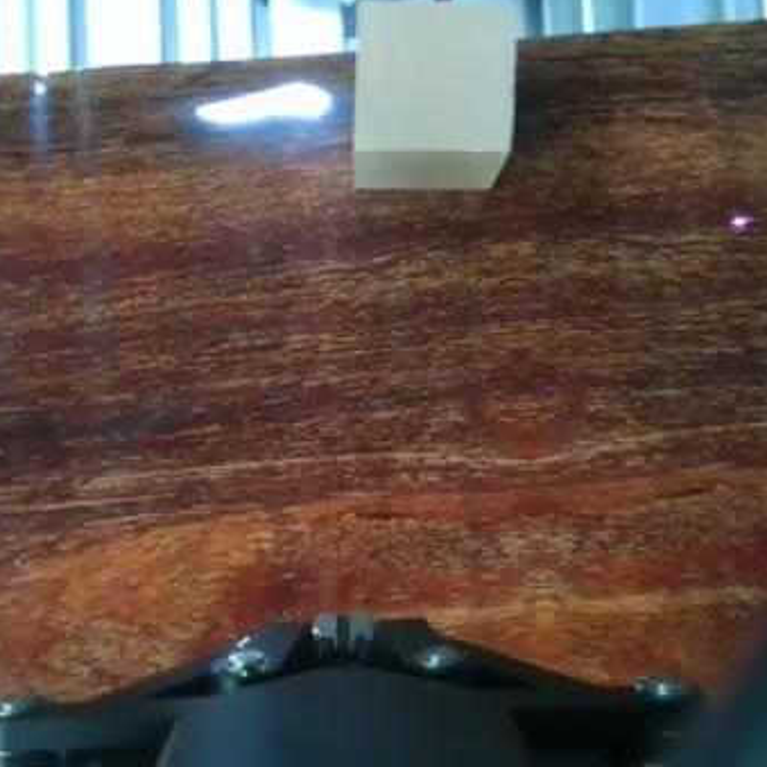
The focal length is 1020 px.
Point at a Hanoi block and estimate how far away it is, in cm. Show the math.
Position in the image: (437, 44)
Edge pixels: (434, 3), (434, 188)
Size in pixels = 188 - 3 = 185 px
Physical size ≈ 7.4 cm
Depth = focal length × physical size / size in pixels = 1020 × 7.4 / 185 = 40.8 cm
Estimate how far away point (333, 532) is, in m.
0.425
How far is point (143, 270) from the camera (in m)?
0.435
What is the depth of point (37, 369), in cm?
43.0
